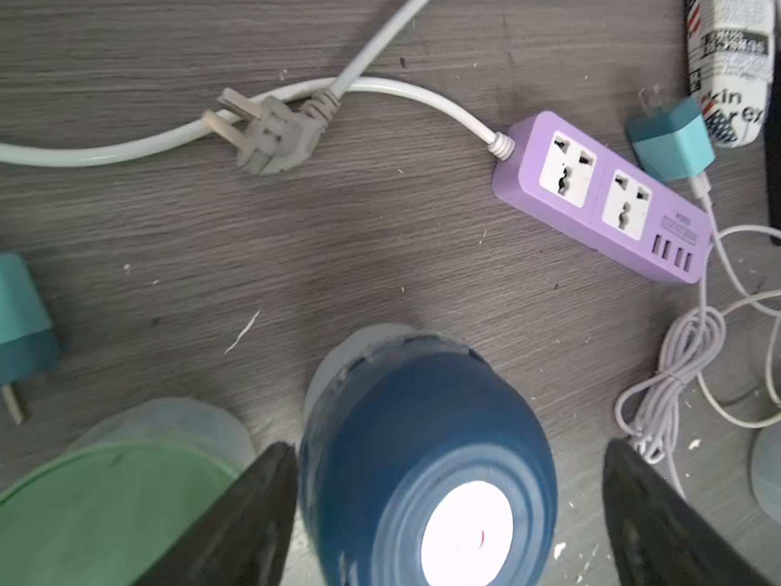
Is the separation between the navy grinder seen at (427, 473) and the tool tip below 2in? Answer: Yep
